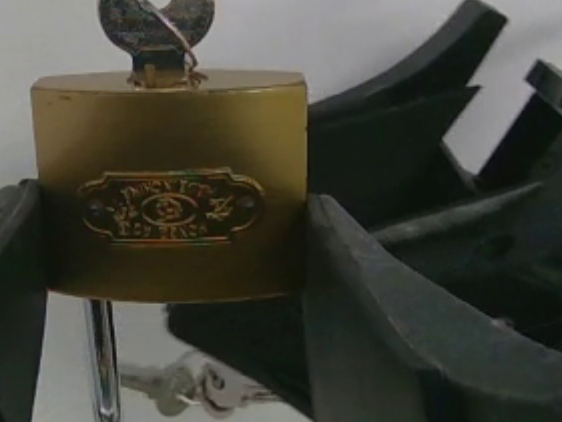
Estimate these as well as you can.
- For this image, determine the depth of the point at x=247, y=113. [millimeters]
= 131
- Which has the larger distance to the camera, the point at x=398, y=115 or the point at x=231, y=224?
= point at x=398, y=115
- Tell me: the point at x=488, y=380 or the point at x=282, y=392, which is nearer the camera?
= point at x=488, y=380
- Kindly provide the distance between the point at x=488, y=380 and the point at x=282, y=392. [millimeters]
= 140
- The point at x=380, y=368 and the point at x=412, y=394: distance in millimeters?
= 13
